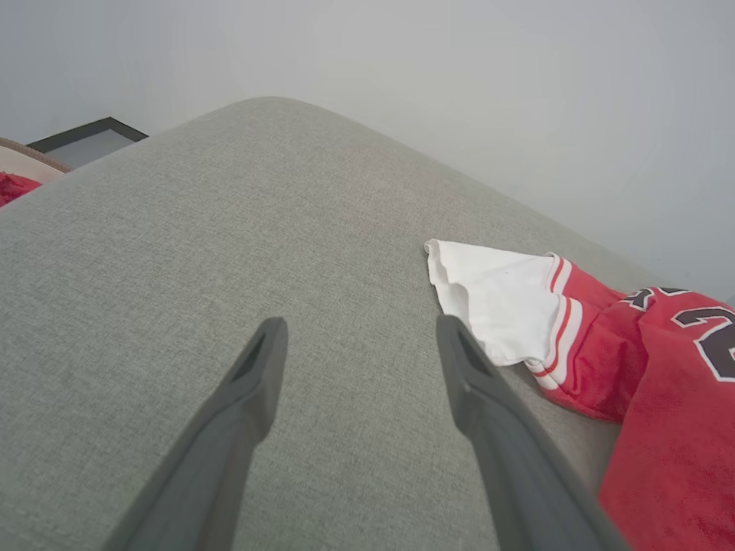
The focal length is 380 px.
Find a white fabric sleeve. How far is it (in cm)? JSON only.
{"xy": [488, 282], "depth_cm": 28.2}
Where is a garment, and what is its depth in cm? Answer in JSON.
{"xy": [733, 475], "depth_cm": 16.4}
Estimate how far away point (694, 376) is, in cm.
19.1
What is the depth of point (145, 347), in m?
0.197
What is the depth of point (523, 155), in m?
0.666
